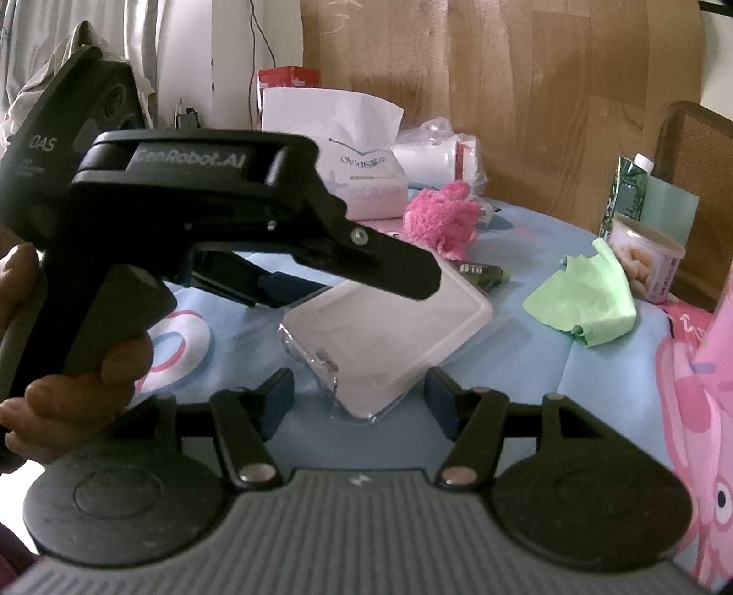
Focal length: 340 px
**Question:** closer one? pixel (338, 295) / the small round printed tub at (651, 256)
**Answer:** pixel (338, 295)

**Question:** Along the viewing direction, how far away is pixel (179, 527)?
**Answer:** about 0.04 metres

**Question:** Check: pixel (489, 43) nearer than 0.2 metres to camera?
**Answer:** nope

**Question:** Which lies at the greater depth: pixel (447, 204) or pixel (615, 94)?
**Answer:** pixel (615, 94)

**Question:** Say how far pixel (447, 204) is from the small round printed tub at (651, 256).
**Answer:** about 0.19 metres

